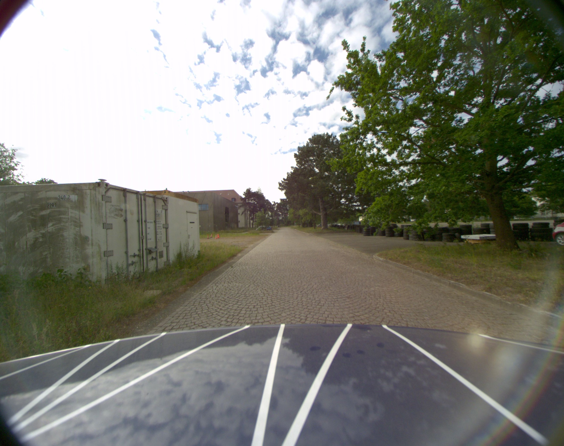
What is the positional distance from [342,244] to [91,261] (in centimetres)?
1424

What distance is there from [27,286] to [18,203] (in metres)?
1.85

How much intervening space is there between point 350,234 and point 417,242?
1107 centimetres

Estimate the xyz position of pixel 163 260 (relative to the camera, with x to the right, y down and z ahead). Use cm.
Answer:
(-404, 120, 668)

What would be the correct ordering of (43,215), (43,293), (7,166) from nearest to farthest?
(43,293)
(43,215)
(7,166)

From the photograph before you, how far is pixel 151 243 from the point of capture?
6150 millimetres

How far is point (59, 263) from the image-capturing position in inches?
174

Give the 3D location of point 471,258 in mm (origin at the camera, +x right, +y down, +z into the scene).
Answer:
(6397, 1127, 6730)

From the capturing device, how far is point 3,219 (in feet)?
14.6

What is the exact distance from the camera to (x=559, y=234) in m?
9.53

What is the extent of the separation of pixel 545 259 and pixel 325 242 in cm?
1218

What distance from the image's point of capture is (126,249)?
5216 mm

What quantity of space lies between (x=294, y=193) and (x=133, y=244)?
28.2 metres

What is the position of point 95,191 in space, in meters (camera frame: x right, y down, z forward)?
(-4.15, -0.74, 4.38)

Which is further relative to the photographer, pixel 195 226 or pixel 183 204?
pixel 195 226

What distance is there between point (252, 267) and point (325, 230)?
84.3 ft

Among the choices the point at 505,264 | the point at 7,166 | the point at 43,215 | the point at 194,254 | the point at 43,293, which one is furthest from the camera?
the point at 7,166

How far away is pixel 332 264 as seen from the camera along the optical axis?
8045 millimetres

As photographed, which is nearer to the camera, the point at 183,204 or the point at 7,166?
the point at 183,204

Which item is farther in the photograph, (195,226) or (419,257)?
(195,226)

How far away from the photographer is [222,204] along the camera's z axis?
55875 millimetres

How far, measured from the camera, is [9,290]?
396 cm

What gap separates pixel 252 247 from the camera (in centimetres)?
1496
